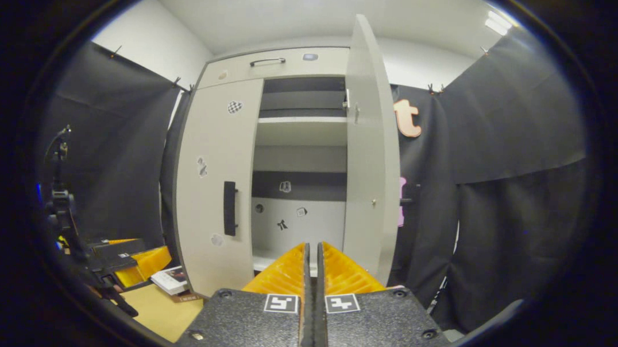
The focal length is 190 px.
Query: Measure the straight-line distance from pixel (x=363, y=129) to pixel (x=425, y=266). Report lengths in mm.
Result: Roughly 1139 mm.
Query: Checking: how far is pixel (x=425, y=266) from my camera right now? Report lengths in mm.
Result: About 832 mm.
Query: Check which of pixel (x=363, y=129) and pixel (x=416, y=101) is farther from the camera.
Result: Looks like pixel (x=416, y=101).
